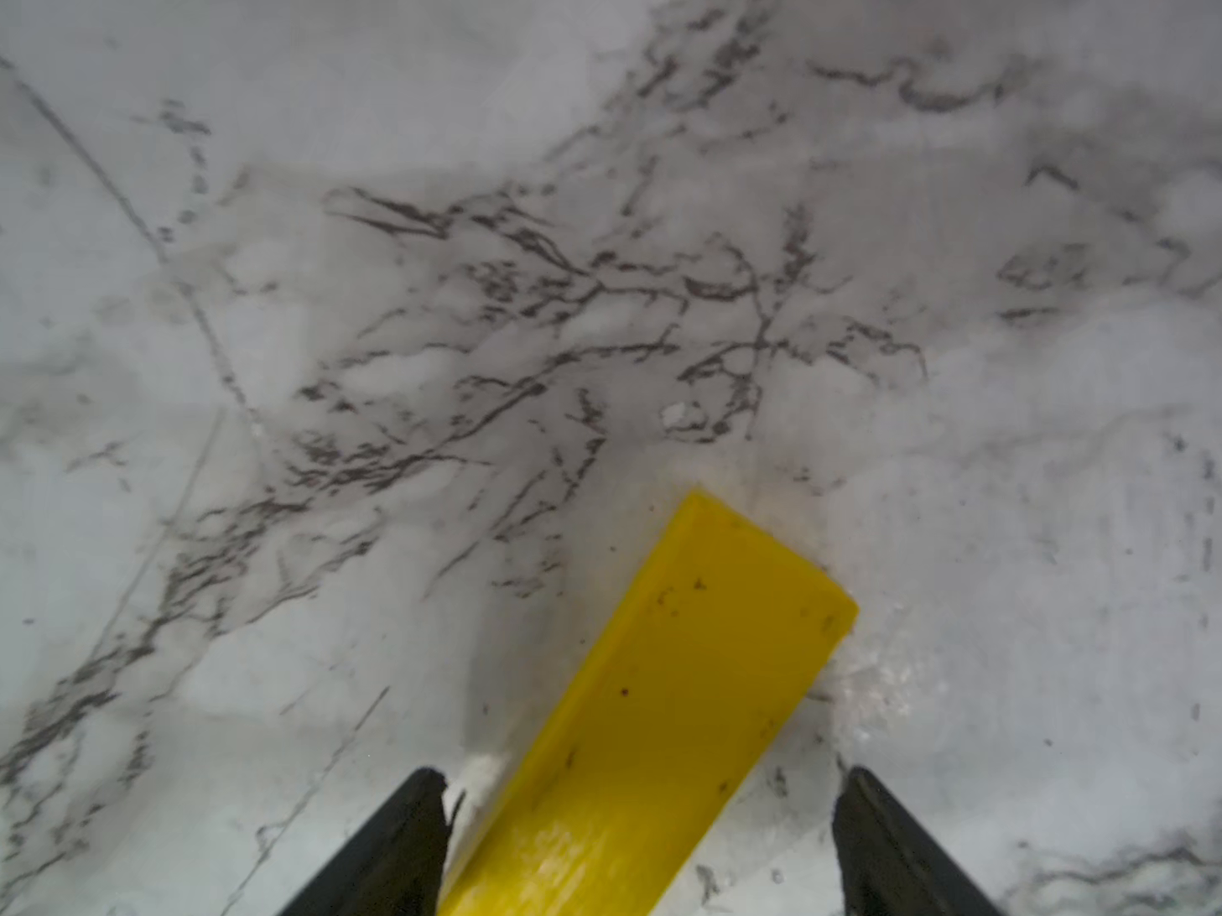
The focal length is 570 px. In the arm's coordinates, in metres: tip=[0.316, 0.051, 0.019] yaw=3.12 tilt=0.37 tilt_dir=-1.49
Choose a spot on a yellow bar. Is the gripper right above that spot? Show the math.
Yellow bar: pixel (646, 741)
Going straight down, the gripper lands at: (653, 815)
Offset right in the picture ≈ -0.001 m
Offset up in the picture ≈ 0.013 m
Picture right, in the arm's axes = (cos(yaw), sin(yaw)) = (cos(3.12), sin(3.12)) = (-1.000, 0.022)
Picture up, in the arm's axes = (-sin(yaw), cos(yaw)) = (-0.022, -1.000)
Move = offset right × picture right + offset up × picture up = -0.001 × (-1.000, 0.022) + 0.013 × (-0.022, -1.000) = (0.001, -0.013) m
New position = tip + move = (0.316, 0.051) + (0.001, -0.013) = (0.317, 0.038) m
Length of the move = √(0.001² + (-0.013)²) = 0.013 m
Lined up (within 0.02 m)? 0.013 < 0.02, so yes
